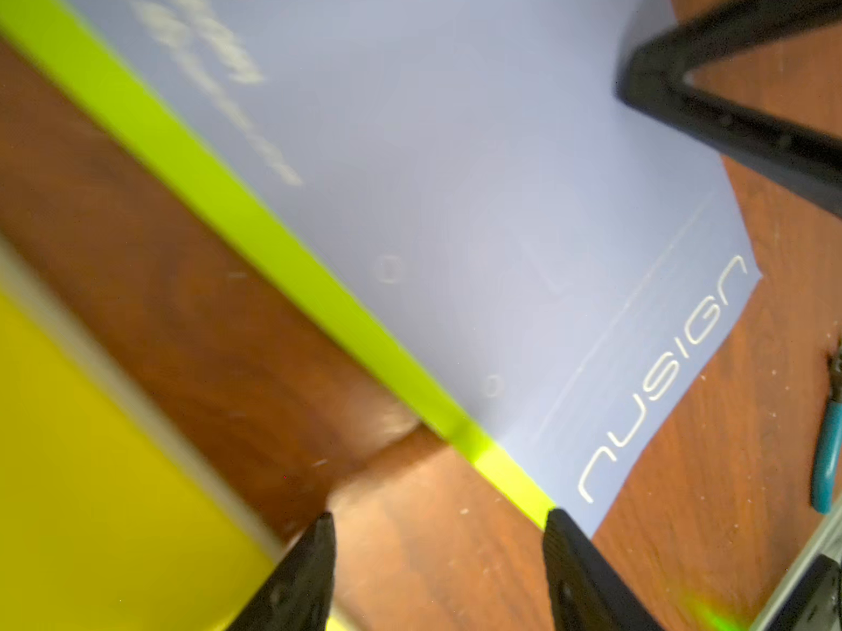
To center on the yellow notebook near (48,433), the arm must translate left.
